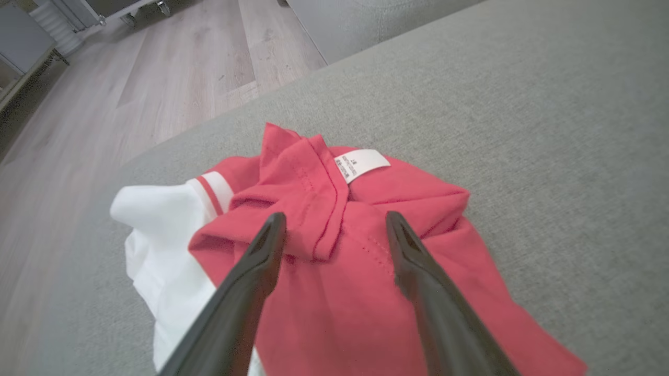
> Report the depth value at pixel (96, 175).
94.8 cm
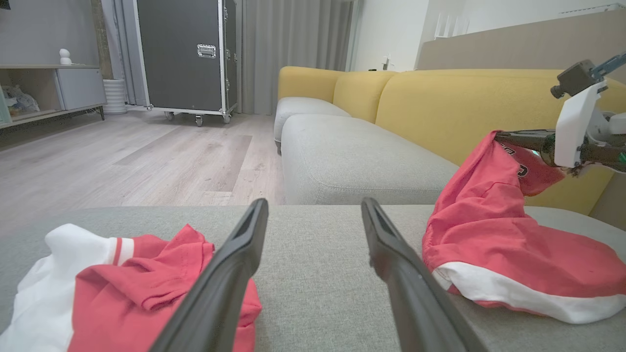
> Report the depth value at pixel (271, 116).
330.9 cm
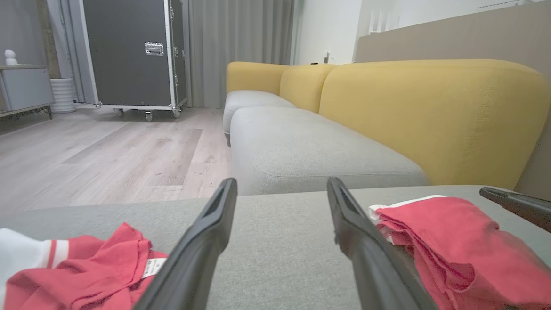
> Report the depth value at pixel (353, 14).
178.1 cm
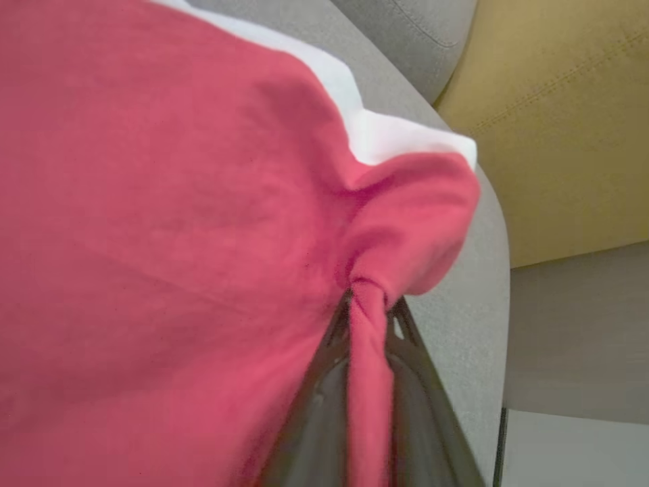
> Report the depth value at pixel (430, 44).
38.7 cm
